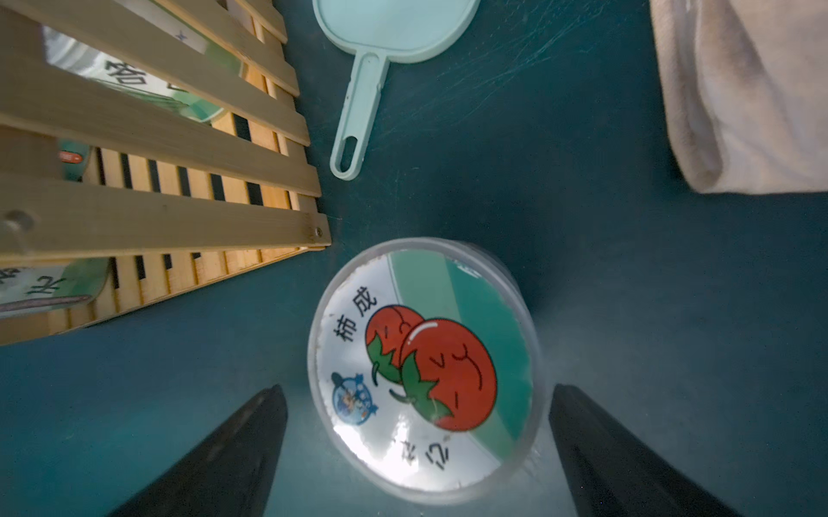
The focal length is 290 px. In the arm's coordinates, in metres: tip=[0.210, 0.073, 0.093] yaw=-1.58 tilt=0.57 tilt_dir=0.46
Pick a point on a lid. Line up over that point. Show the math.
Lid: pixel (424, 361)
Where the gripper would land: (418, 403)
Offset right in the picture ≈ 0.002 m
Offset up in the picture ≈ 0.014 m
Picture right, in the arm's axes = (cos(yaw), sin(yaw)) = (cos(-1.58), sin(-1.58)) = (-0.009, -1.000)
Picture up, in the arm's axes = (-sin(yaw), cos(yaw)) = (1.000, -0.009)
Move = offset right × picture right + offset up × picture up = 0.002 × (-0.009, -1.000) + 0.014 × (1.000, -0.009) = (0.014, -0.002) m
Goal = tip + move = (0.210, 0.073) + (0.014, -0.002) = (0.224, 0.071) m
Length of the move = √(0.014² + (-0.002)²) = 0.014 m
Lined up already (within 0.02 m)? 0.014 < 0.02, so yes
